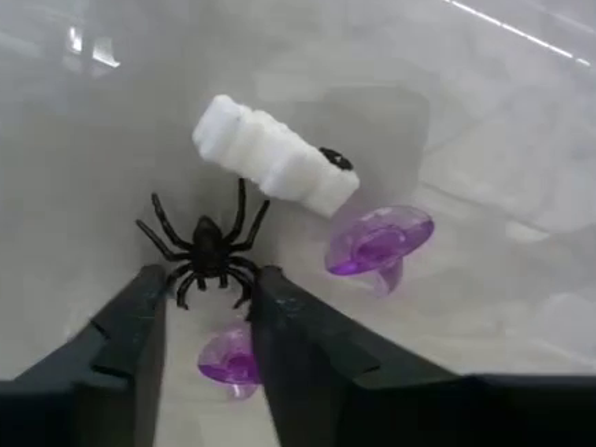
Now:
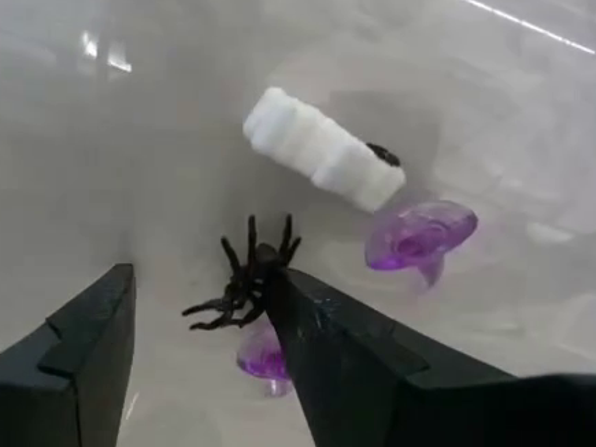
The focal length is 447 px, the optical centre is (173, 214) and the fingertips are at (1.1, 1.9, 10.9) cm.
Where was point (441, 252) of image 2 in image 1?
[399, 257]
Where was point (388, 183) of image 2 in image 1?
[340, 188]
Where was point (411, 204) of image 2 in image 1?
[372, 208]
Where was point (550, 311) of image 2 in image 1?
[524, 311]
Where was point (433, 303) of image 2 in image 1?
[396, 306]
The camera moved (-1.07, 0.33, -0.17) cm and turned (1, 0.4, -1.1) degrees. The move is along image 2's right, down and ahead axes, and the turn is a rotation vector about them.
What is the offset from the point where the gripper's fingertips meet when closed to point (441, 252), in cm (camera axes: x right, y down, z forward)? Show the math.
Same point in image 1: (399, 257)
Lens distortion: small
Without the rotation = (399, 257) rotated by (-1, -0.4, 1.1) degrees = (395, 269)
Disparity in x = 395 − 441 = -46 px
Pixels from centre = 395 − 173 = 222 px
Depth = (focal length × move right − pixels from centre × move ahead) ÷ disparity = (447 × (-1.07) − 222 × (-0.17)) ÷ (-46) = (-478.29 − (-37.74)) ÷ (-46) = -440.55 ÷ (-46) = 9.6 cm
Right of the camera = (x − centre x) × depth ÷ focal length = (441 − 173) × 9.6 ÷ 447 = 5.8 cm
Down from the camera = (y − centre y) × depth ÷ focal length = (252 − 214) × 9.6 ÷ 447 = 0.8 cm
Offset = (right, down, depth) − fingertips = (5.8, 0.8, 9.6) − (1.1, 1.9, 10.9) = (4.7, -1.1, -1.3) cm
Would the fingertips close on that exact spot? maybe
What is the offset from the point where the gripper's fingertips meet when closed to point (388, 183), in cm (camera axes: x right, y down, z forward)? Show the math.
Same point in image 1: (340, 188)
Lens distortion: small
Without the rotation = (340, 188) rotated by (-1, -0.4, 1.1) degrees = (337, 199)
Disparity in x = 337 − 388 = -51 px
Pixels from centre = 337 − 173 = 164 px
Depth = (focal length × move right − pixels from centre × move ahead) ÷ disparity = (447 × (-1.07) − 164 × (-0.17)) ÷ (-51) = (-478.29 − (-27.88)) ÷ (-51) = -450.41 ÷ (-51) = 8.8 cm
Right of the camera = (x − centre x) × depth ÷ focal length = (388 − 173) × 8.8 ÷ 447 = 4.2 cm
Down from the camera = (y − centre y) × depth ÷ focal length = (183 − 214) × 8.8 ÷ 447 = -0.6 cm
Offset = (right, down, depth) − fingertips = (4.2, -0.6, 8.8) − (1.1, 1.9, 10.9) = (3.1, -2.5, -2.1) cm
Would the fingertips close on that exact spot? no
